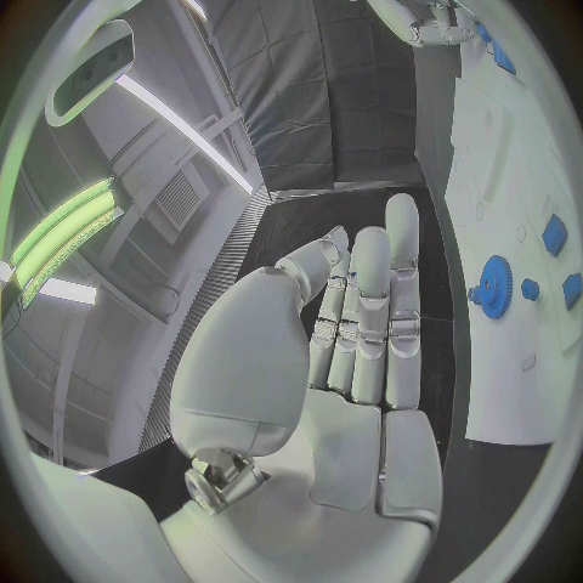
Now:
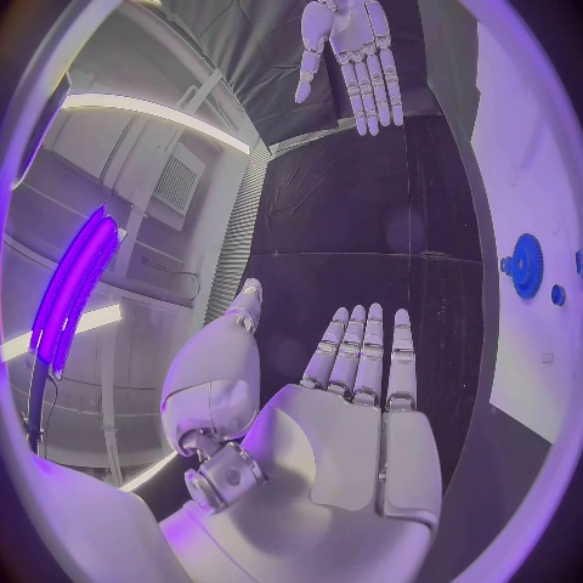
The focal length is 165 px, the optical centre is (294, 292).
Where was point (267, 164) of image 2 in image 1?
[266, 208]
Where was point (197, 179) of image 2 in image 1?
[199, 202]
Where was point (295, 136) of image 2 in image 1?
[295, 189]
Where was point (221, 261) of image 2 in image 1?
[205, 285]
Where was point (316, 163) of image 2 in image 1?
[309, 216]
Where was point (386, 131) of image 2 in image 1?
[376, 198]
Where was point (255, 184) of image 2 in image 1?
[251, 222]
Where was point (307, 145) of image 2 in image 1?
[304, 199]
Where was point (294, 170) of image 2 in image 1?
[288, 219]
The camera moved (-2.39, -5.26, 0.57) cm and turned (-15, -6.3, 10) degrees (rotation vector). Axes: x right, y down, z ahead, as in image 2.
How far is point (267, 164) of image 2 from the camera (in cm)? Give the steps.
Match in image 1: (266, 208)
Lens distortion: too large to triangulate
Estimated depth ≈ 140.6 cm
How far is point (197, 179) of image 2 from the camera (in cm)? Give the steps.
Match in image 1: (199, 202)
Lens distortion: too large to triangulate
Estimated depth ≈ 162.0 cm
